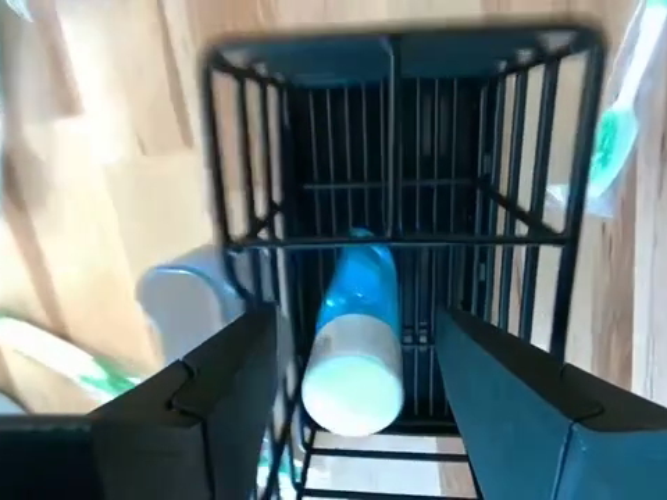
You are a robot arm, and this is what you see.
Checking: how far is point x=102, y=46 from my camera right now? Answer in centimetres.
About 18.6 centimetres
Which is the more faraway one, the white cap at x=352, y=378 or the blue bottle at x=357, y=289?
The blue bottle
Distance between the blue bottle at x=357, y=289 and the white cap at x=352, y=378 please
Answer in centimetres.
About 3.4 centimetres
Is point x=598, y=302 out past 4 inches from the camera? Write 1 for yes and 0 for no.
1
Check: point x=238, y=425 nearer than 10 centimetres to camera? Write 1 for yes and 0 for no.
1
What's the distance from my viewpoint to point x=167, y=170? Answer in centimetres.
About 19.7 centimetres
